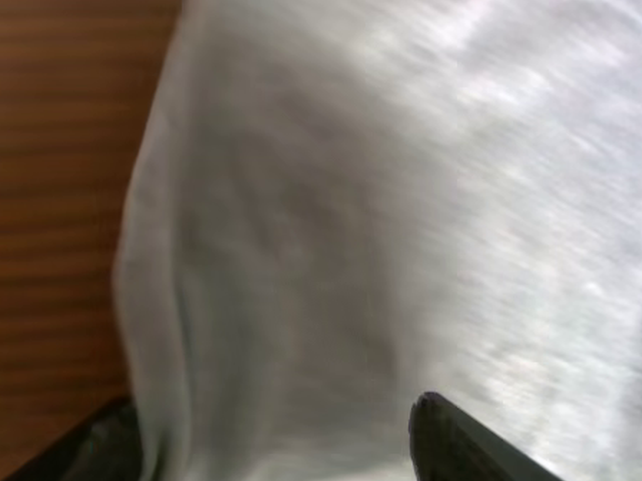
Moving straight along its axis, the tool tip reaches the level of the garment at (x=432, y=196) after 3 cm.
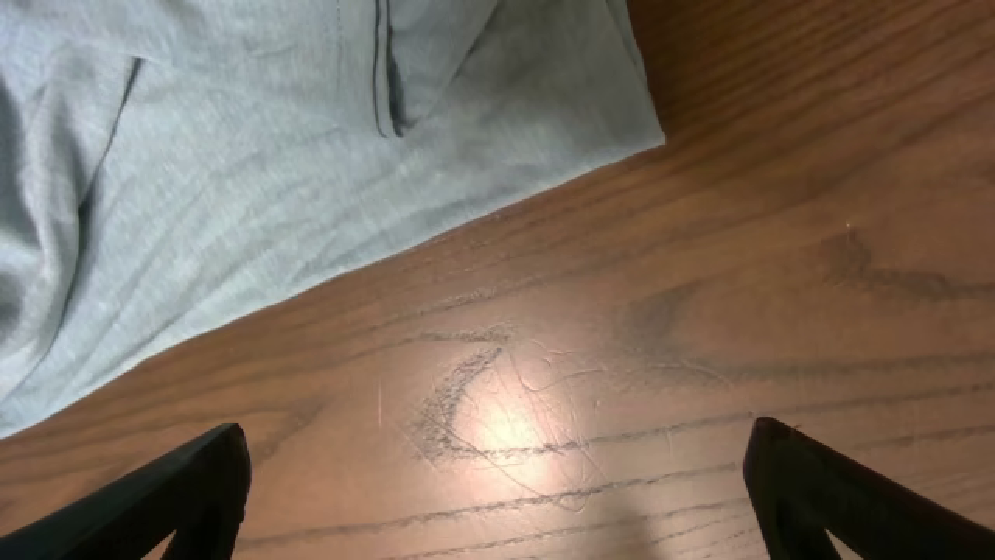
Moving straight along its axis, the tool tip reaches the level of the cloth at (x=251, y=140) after 13 cm.
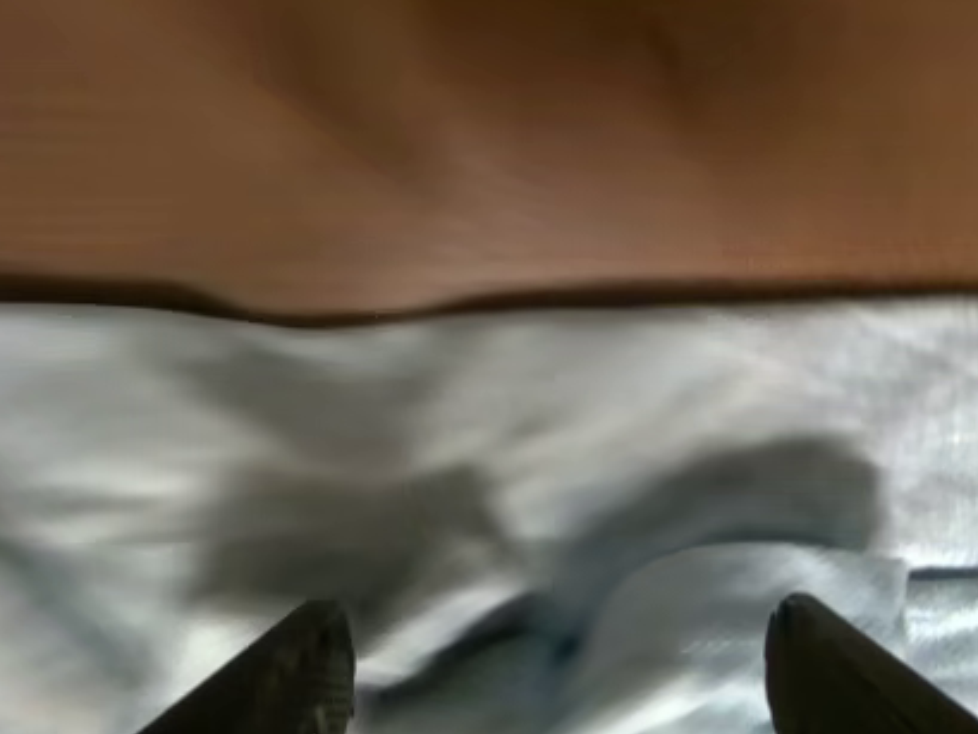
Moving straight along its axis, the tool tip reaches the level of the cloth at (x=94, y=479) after 7 cm.
